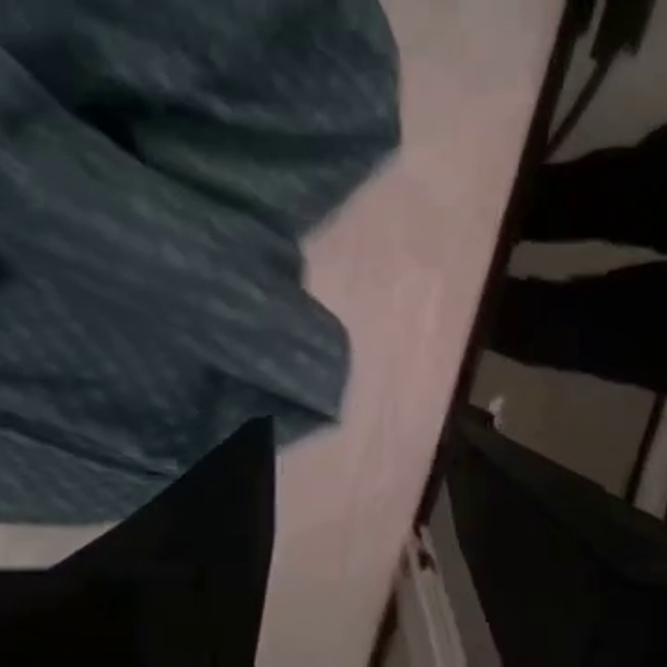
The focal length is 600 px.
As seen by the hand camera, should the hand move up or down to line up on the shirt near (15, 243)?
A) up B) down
A
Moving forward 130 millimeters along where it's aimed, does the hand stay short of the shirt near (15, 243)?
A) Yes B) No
B
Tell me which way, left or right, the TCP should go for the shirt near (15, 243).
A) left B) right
A
